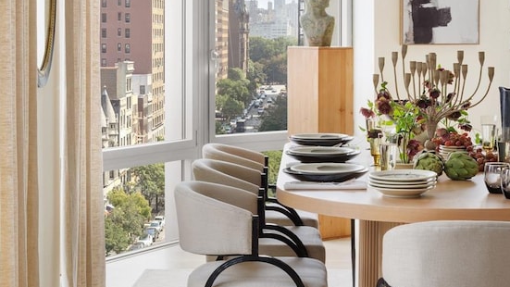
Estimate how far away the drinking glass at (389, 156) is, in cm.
336.5
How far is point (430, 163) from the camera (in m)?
3.381
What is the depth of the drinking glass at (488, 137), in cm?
363.5
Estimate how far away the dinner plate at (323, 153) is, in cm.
372.1
